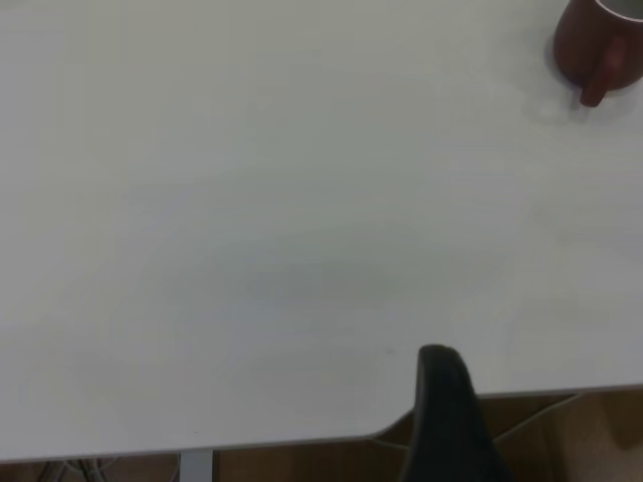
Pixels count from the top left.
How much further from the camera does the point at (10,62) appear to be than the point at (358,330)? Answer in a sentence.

The point at (10,62) sits deeper in the scene than the point at (358,330), by 11.6 cm.

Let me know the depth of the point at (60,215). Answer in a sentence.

From where the picture was taken, the point at (60,215) is about 51.6 cm away.

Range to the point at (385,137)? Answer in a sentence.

The picture puts the point at (385,137) at a depth of 55.1 cm.

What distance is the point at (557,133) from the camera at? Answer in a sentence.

The z-distance from the camera to the point at (557,133) is 55.2 cm.

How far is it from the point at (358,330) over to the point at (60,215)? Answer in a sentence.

The real-world distance between the point at (358,330) and the point at (60,215) is approximately 26.5 cm.

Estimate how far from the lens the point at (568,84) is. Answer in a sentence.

From the viewpoint of this photo, the point at (568,84) is 57.5 cm away.

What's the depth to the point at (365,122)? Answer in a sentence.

The range from the camera to the point at (365,122) is 55.8 cm.

